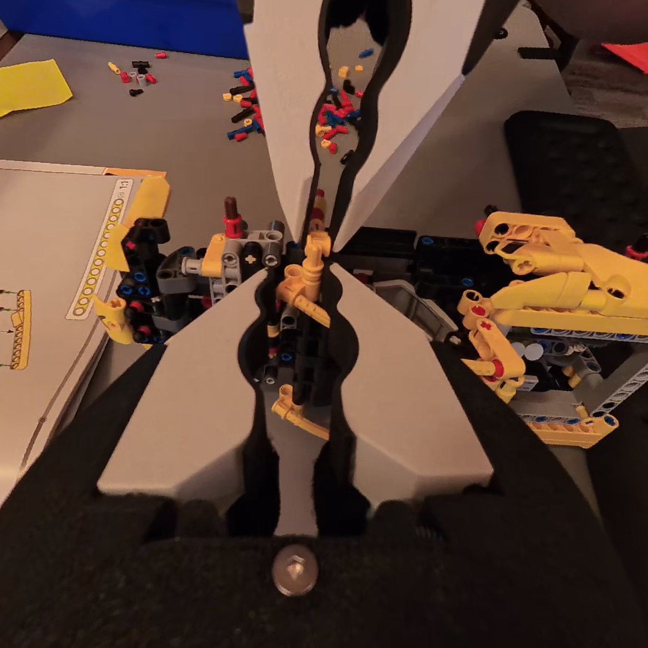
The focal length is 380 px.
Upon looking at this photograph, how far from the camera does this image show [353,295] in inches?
4.50

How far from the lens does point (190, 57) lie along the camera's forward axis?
38.0 centimetres

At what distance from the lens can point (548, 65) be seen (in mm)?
424

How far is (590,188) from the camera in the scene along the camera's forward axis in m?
0.306

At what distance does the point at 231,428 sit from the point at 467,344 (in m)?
0.105

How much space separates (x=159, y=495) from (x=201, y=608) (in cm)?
2.1

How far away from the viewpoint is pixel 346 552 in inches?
2.10

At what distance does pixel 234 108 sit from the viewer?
0.347 metres

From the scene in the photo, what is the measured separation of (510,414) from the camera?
0.080 metres

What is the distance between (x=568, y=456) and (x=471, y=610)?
0.220 meters

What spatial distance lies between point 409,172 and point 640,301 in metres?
0.230

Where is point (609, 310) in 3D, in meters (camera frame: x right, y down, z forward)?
(0.099, -0.005, 0.138)

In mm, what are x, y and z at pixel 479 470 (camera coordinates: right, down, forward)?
(27, 25, 69)

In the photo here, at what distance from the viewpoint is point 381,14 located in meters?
0.120

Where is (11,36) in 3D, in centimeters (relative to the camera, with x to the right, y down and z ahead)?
(-33.2, -30.5, 37.2)

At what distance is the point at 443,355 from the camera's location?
93 millimetres

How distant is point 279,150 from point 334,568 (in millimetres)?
108
